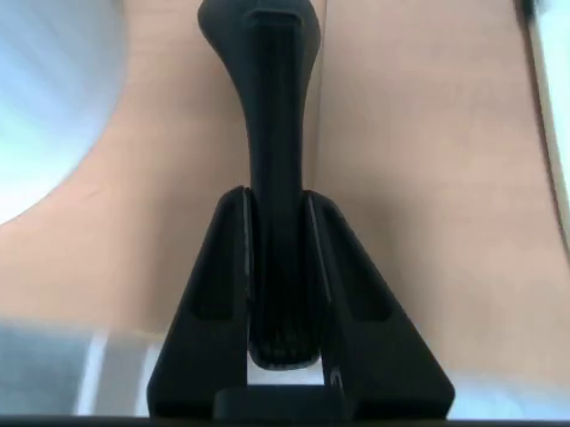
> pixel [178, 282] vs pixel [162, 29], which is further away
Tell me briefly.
Pixel [162, 29], I'd say.
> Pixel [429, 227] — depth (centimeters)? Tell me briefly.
It's roughly 20 cm from the lens.
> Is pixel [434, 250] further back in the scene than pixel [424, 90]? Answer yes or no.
No
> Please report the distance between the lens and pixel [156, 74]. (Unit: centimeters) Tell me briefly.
Roughly 22 cm.
